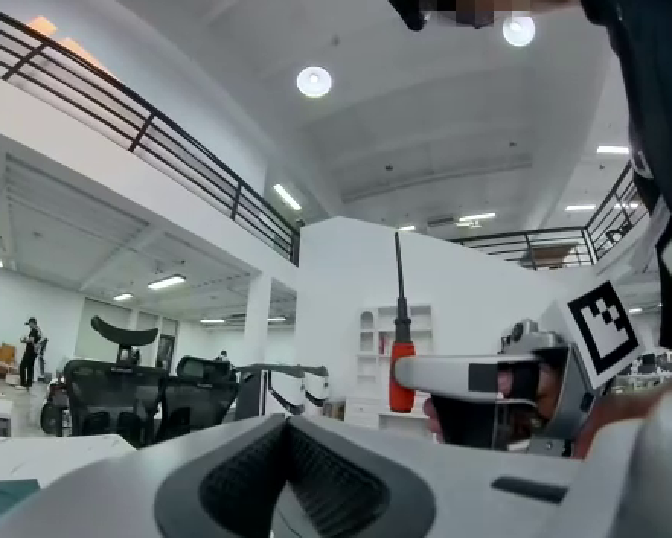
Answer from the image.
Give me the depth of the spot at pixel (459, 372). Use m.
Roughly 0.14 m
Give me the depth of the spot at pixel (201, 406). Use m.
Roughly 1.13 m
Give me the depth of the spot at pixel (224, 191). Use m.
Roughly 2.86 m
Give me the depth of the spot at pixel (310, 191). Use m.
Roughly 5.09 m
